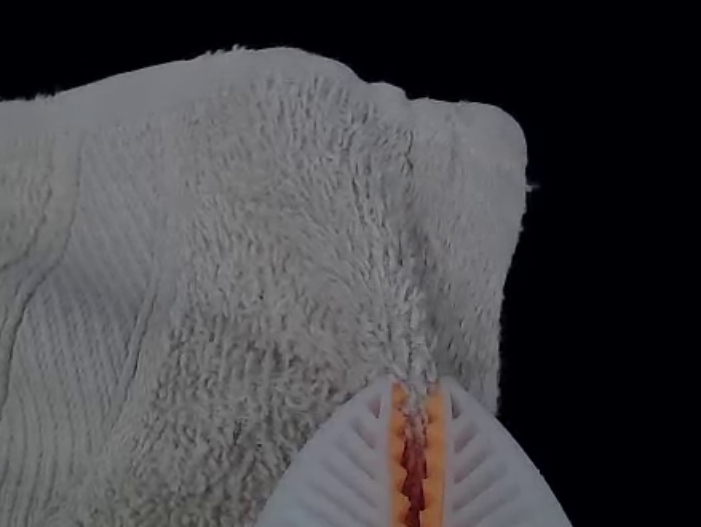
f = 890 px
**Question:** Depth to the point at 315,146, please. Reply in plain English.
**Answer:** From where the picture was taken, the point at 315,146 is about 6.6 inches away.

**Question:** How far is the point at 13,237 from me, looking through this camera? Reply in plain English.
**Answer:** The photo places the point at 13,237 at a depth of 6.5 inches.

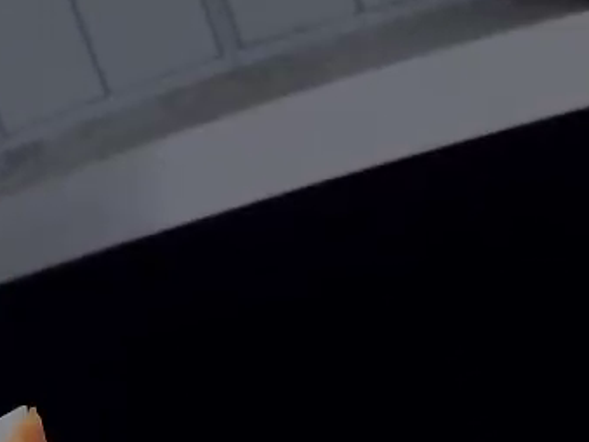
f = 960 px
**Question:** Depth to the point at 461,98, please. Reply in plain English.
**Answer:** From where the picture was taken, the point at 461,98 is about 34.5 inches away.

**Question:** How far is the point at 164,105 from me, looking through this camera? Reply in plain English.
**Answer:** The photo places the point at 164,105 at a depth of 138.9 inches.

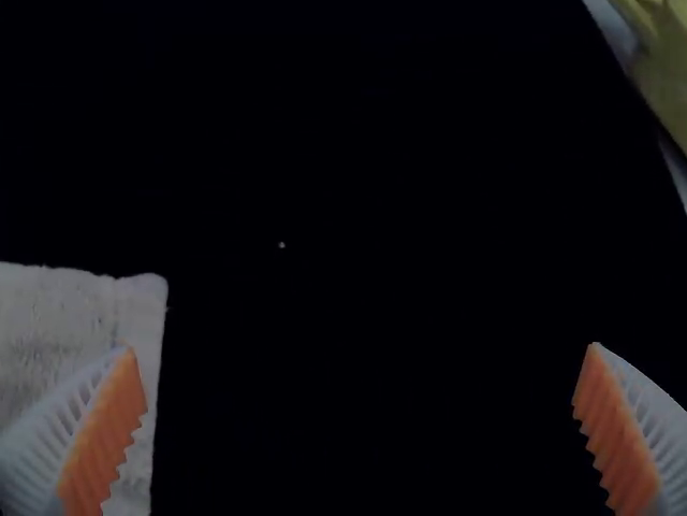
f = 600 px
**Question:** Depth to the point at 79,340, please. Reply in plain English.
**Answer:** From where the picture was taken, the point at 79,340 is about 7.1 inches away.

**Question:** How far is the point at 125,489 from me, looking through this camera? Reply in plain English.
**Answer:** The photo places the point at 125,489 at a depth of 6.2 inches.

